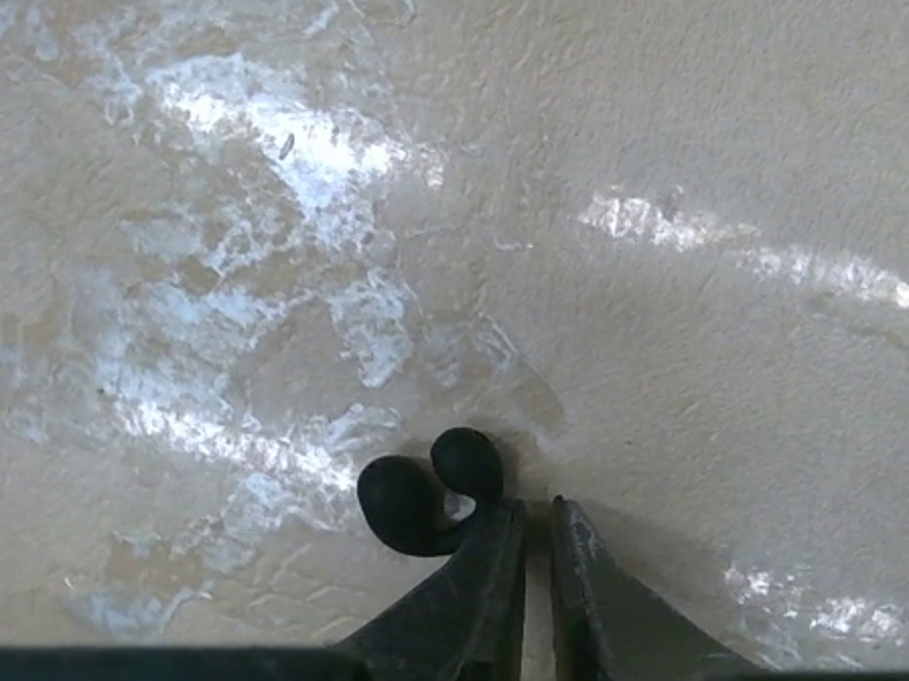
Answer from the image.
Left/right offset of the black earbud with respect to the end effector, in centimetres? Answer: left by 2.5 centimeters
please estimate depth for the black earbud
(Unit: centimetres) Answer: 15.0 centimeters
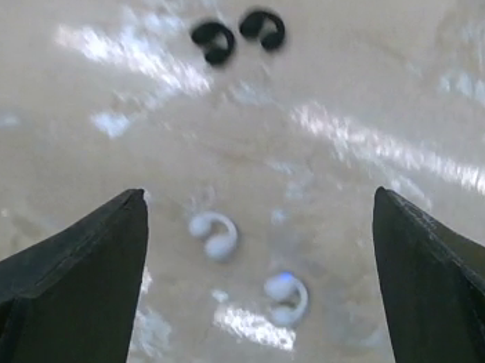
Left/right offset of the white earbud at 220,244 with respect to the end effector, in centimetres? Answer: left by 2.2 centimeters
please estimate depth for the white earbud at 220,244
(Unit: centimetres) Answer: 28.9 centimeters
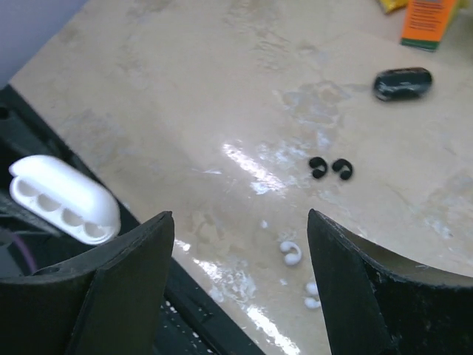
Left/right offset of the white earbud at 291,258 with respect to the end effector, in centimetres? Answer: right by 5.6 centimeters
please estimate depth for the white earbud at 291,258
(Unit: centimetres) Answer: 32.5 centimeters
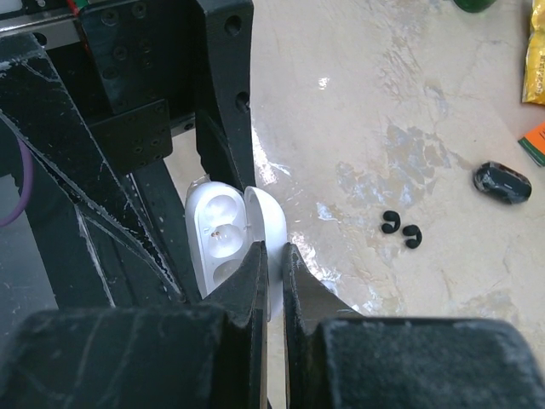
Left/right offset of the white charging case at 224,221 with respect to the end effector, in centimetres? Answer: left by 2.3 centimeters
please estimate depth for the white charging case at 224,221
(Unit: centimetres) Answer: 14.8 centimeters
